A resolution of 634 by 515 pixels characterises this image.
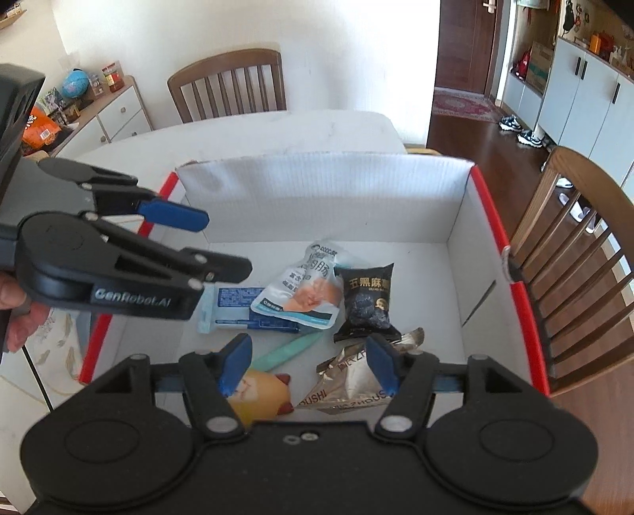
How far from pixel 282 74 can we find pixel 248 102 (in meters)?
0.198

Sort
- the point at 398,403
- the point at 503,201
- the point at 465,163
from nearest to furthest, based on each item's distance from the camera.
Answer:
the point at 398,403
the point at 465,163
the point at 503,201

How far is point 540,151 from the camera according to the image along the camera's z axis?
166.2 centimetres

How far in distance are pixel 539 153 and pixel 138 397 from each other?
102.37 inches

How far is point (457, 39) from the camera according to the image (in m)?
1.789

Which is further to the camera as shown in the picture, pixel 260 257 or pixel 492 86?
pixel 492 86

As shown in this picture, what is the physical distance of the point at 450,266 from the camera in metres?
0.286

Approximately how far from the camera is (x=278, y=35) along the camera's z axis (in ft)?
2.806

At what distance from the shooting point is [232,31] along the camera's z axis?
0.831 metres

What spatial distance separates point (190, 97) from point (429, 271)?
1.159 m

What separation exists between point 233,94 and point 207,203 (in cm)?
101.3

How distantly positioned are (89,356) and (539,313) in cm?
80.7

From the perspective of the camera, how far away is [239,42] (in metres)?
0.877

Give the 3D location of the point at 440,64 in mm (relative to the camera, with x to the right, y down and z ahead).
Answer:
(1203, -1909, 2039)

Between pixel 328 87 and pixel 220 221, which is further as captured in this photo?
pixel 328 87

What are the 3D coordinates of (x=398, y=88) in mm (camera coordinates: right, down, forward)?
(357, -745, 1005)

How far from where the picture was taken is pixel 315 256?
0.292 metres

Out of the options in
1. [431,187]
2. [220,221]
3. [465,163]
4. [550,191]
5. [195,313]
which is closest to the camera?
[465,163]

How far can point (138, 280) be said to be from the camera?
0.100m

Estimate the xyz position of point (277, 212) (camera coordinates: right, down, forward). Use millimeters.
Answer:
(-33, -59, 291)

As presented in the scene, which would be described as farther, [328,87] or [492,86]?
[492,86]

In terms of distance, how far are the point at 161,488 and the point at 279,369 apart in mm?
212

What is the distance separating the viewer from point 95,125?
0.796 meters
